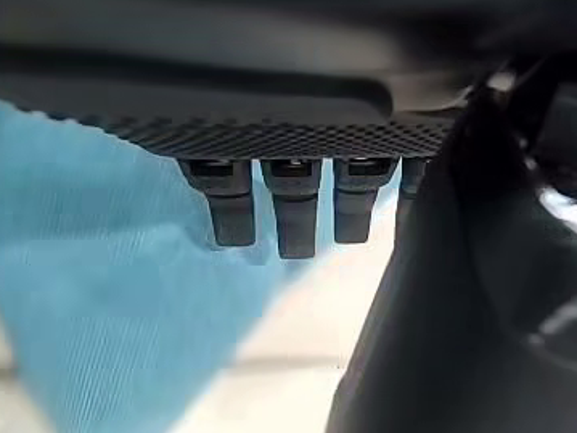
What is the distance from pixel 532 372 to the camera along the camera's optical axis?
0.06 meters

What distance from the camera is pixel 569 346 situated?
6.0 cm

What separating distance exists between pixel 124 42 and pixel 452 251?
2.00 inches

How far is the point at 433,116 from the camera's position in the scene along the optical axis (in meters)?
0.08

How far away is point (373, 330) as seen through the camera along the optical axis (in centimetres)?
8.9

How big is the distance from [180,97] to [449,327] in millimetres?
52

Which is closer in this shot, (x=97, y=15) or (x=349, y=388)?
(x=97, y=15)

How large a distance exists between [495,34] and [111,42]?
0.05 m

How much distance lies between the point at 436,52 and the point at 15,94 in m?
0.06

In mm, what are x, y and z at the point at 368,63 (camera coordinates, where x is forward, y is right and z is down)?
(63, 11, -20)

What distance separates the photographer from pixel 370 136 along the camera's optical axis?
89 mm

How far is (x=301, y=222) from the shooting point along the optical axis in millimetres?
169

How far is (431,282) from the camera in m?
0.07

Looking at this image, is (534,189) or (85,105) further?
(85,105)

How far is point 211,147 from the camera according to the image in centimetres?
9.7

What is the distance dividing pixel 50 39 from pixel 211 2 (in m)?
0.02

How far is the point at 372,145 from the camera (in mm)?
93

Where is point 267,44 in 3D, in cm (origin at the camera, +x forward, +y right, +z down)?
(6.1, -0.3, -2.2)

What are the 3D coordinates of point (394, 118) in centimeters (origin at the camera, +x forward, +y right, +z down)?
(7.8, 1.8, -1.6)

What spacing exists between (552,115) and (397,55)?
2.1 cm

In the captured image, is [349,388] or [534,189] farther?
[349,388]
